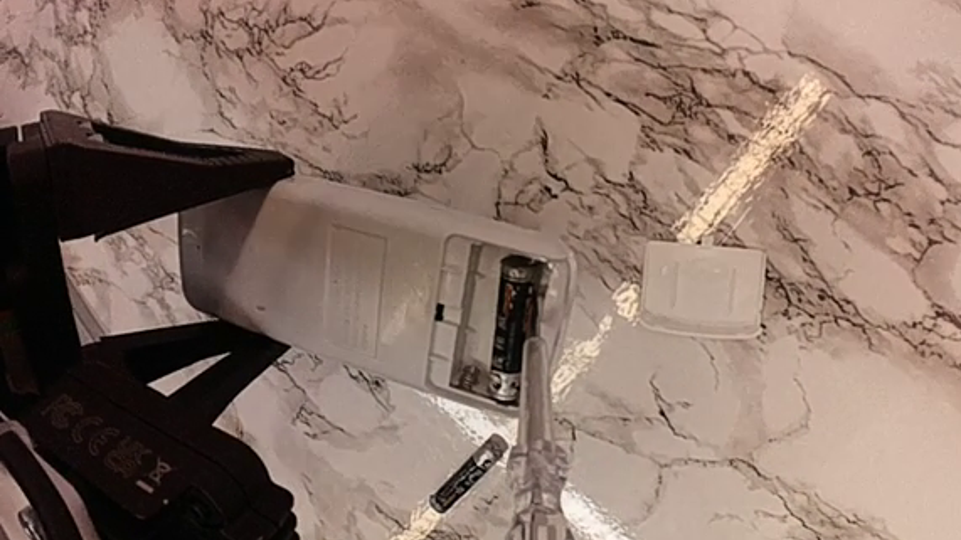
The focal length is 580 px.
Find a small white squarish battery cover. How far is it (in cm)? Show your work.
Pixel: (700, 290)
Endpoints: (642, 286), (761, 295)
Apparent size = sqrt((761 - 642)^2 + (295 - 286)^2) = 119 px
Actual size ≈ 4.8 cm
Distance from the camera = focal length * actual size / apparent size = 580 * 4.8 / 119 = 23.4 cm
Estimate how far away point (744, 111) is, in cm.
21.0
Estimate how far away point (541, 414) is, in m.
0.125
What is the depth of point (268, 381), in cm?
27.5
